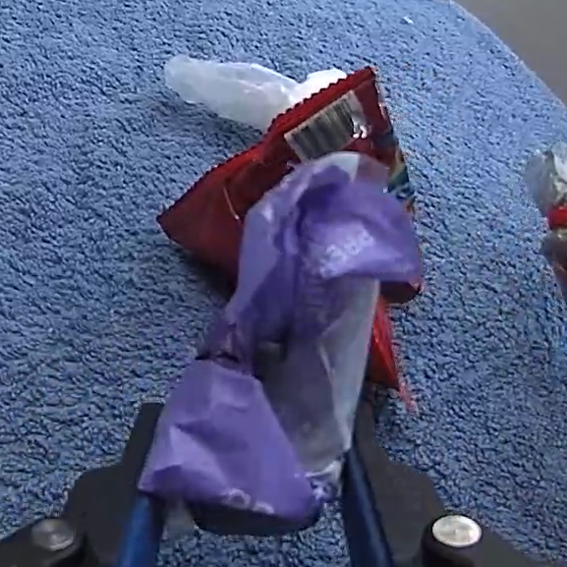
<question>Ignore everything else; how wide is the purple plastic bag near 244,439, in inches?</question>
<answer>Approximately 1.0 inches.</answer>
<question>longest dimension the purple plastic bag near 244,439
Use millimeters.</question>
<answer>64 millimeters, roughly.</answer>
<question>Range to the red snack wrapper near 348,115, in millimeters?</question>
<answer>It's 166 millimeters away.</answer>
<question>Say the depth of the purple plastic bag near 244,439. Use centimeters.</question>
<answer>The depth is 9.5 centimeters.</answer>
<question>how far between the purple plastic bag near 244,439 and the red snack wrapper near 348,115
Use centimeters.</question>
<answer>Around 10.4 centimeters, point to point.</answer>
